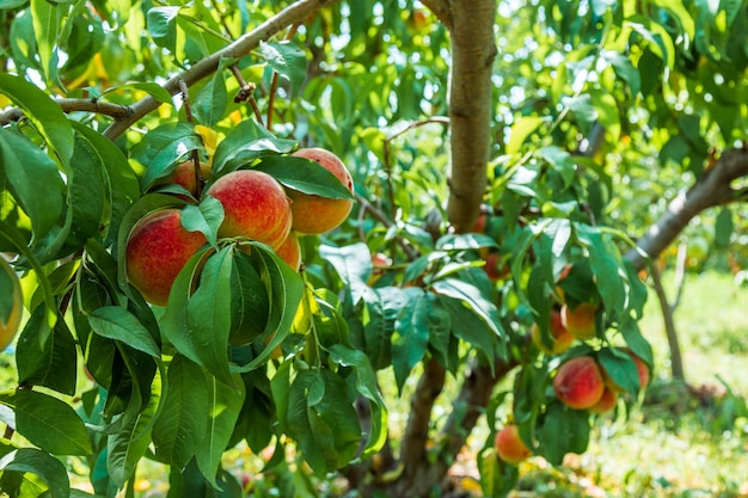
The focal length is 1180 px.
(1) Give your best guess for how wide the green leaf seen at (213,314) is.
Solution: Probably around 2.9 cm.
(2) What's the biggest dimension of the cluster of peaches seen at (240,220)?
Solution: Probably 17.5 cm.
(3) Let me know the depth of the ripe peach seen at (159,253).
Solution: Around 84.3 cm.
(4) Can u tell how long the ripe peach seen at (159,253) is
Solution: Somewhere around 6.8 cm.
